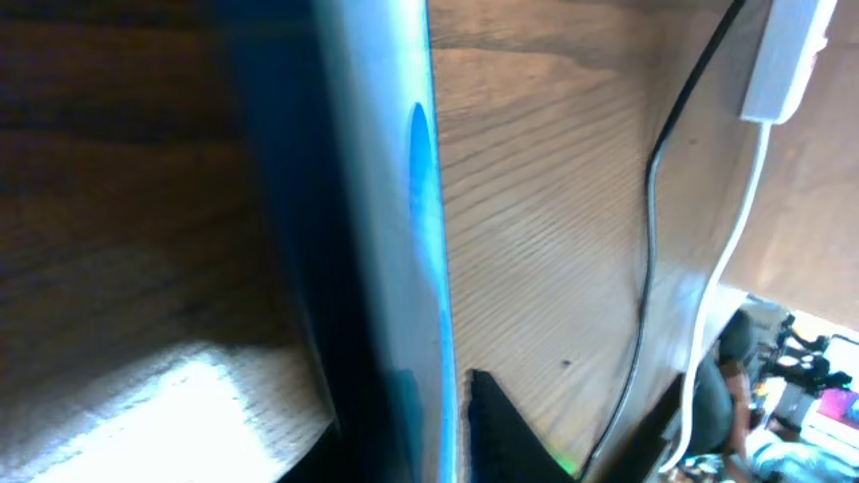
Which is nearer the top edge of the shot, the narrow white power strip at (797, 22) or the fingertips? the narrow white power strip at (797, 22)
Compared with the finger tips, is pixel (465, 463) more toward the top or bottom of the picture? bottom
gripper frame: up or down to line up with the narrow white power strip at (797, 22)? up
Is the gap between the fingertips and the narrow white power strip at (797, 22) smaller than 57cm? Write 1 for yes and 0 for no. 1
